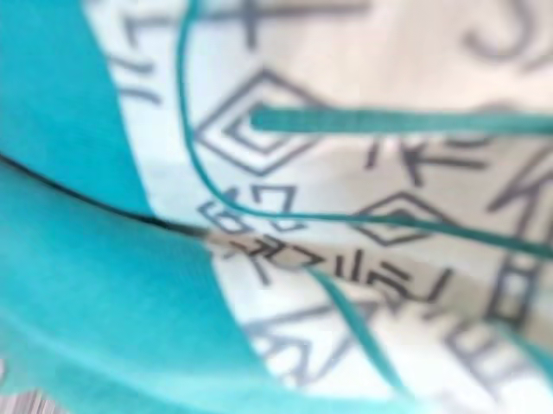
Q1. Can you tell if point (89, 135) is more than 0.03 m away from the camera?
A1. yes

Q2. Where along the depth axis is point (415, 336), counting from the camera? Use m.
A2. Point (415, 336) sits about 0.069 m away.

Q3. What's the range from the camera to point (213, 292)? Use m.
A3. 0.082 m.

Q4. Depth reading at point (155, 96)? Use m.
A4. Roughly 0.066 m from the viewpoint.

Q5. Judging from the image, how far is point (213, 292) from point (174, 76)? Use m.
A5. About 0.058 m.

